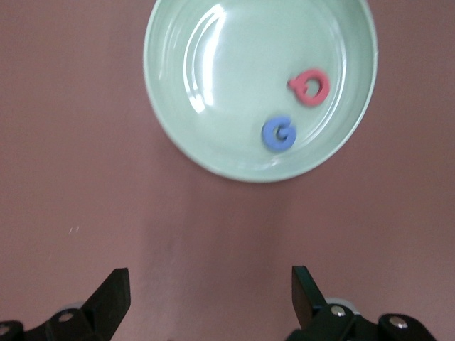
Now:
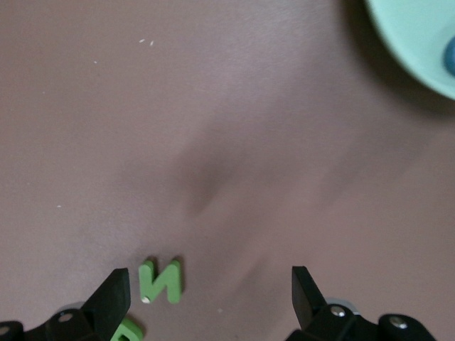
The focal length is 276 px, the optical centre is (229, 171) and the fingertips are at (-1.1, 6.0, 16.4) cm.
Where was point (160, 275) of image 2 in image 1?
out of view
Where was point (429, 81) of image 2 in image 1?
[251, 177]
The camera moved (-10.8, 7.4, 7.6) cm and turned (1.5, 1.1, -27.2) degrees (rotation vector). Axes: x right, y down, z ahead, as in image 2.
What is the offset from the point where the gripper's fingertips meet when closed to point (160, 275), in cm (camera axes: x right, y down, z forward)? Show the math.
Same point in image 1: out of view, so can't triangulate
Depth by eye ~ 20.7 cm
Right of the camera = (x - centre x) * depth / focal length = (160 - 229) * 20.7 / 276 = -5.2 cm
Down from the camera = (y - centre y) * depth / focal length = (275 - 171) * 20.7 / 276 = 7.8 cm
From the fingertips = (right, down, depth) - fingertips = (-5.2, 7.8, 20.7) - (-1.1, 6.0, 16.4) = (-4.1, 1.8, 4.3) cm
Is that point where the fingertips would close? no
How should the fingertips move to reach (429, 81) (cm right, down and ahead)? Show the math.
Same point in image 1: (251, 177)
Lens distortion: small
Without the rotation = (251, 177) rotated by (-1.5, -1.1, 27.2) degrees = (239, 192)
Shift in x = 239 - 429 = -190 px
Pixels from centre = 239 - 229 = 10 px
Depth = (focal length * move right - pixels from centre * move ahead) / shift = (276 * (-10.8) - 10 * 7.6) / (-190) = (-2980.8 - 76) / (-190) = -3056.8 / (-190) = 16.1 cm
Right of the camera = (x - centre x) * depth / focal length = (429 - 229) * 16.1 / 276 = 11.7 cm
Down from the camera = (y - centre y) * depth / focal length = (81 - 171) * 16.1 / 276 = -5.3 cm
From the fingertips = (right, down, depth) - fingertips = (11.7, -5.3, 16.1) - (-1.1, 6.0, 16.4) = (12.8, -11.3, -0.3) cm
Is that point where the fingertips would close? no
